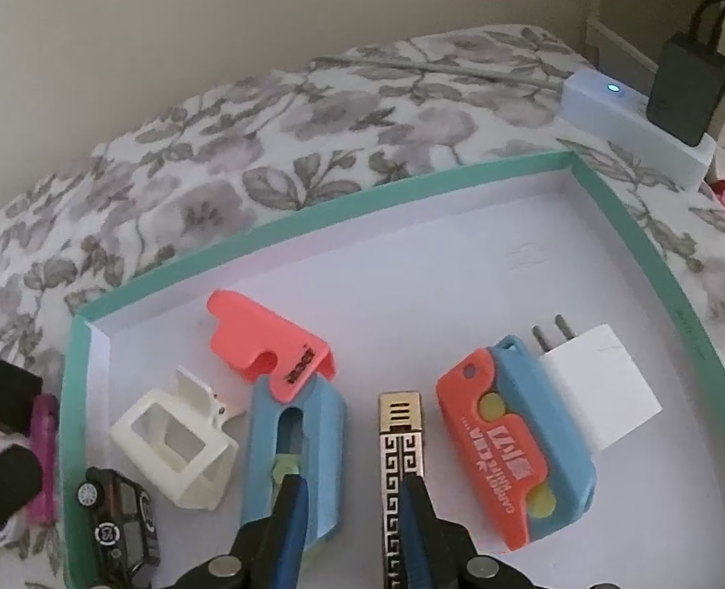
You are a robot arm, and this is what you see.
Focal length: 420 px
For the log: distance between point x=501, y=524 and point x=686, y=221 (cm)? Format: JSON
=> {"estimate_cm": 21.6}
Which of these is closer to the viewer: point x=677, y=487 or point x=28, y=160? Format: JSON
=> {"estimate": "point x=677, y=487"}
Compare point x=686, y=221 with point x=501, y=524: which one is closer to the camera? Format: JSON
=> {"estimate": "point x=501, y=524"}
Compared with point x=330, y=462, is point x=101, y=264 closer to the camera? Format: JSON
=> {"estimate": false}
So is point x=409, y=113 further from the camera than 60 cm, would you say? Format: JSON
=> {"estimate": false}
How far is it from point x=677, y=487 over to point x=409, y=113 (cm)? Format: JSON
=> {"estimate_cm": 27.6}
